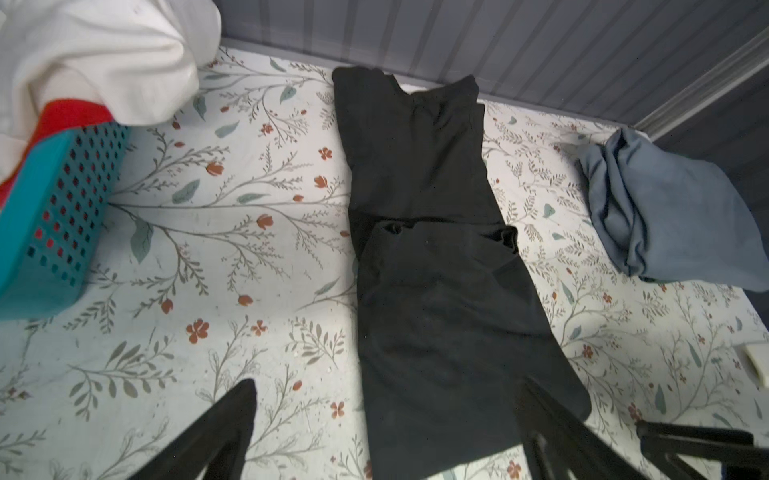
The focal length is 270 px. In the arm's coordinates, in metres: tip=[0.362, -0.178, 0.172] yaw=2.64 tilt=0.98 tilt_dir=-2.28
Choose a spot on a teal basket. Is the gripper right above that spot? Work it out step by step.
Teal basket: pixel (78, 159)
Going straight down, the gripper lands at: (328, 393)
Gap right in the image: about -0.185 m
Gap up in the image: about 0.131 m
Image right, in the arm's axes = (cos(yaw), sin(yaw)) = (cos(2.64), sin(2.64)) = (-0.877, 0.481)
Image up, in the arm's axes = (-sin(yaw), cos(yaw)) = (-0.481, -0.877)
Move = gap right * image right + gap up * image up = -0.185 * (-0.877, 0.481) + 0.131 * (-0.481, -0.877) = (0.099, -0.204) m
Goal = tip + move = (0.362, -0.178) + (0.099, -0.204) = (0.461, -0.382) m
Length of the move = sqrt(0.099^2 + (-0.204)^2) = 0.227 m
Lined up (within 0.02 m)? 0.227 >= 0.02, so no
